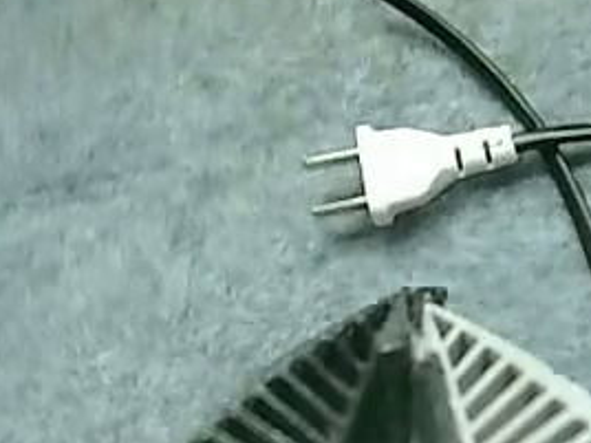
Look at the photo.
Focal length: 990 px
Question: Can you tell how far the point at (508, 98) is from the camera?
Answer: 24.4 cm

Question: Which sits further from the lens, the point at (583, 327) or the point at (164, 311)?
Answer: the point at (164, 311)

Question: Measure the point at (481, 159) to the point at (362, 150), straight line.
Answer: 2.9 cm

Question: Estimate depth: the point at (349, 206).
Answer: 24.6 cm

Question: Tell me the distance from the viewpoint to the point at (14, 292).
Answer: 28.6 cm

Question: What distance separates the point at (362, 150) from the camera?
Answer: 24.1 cm

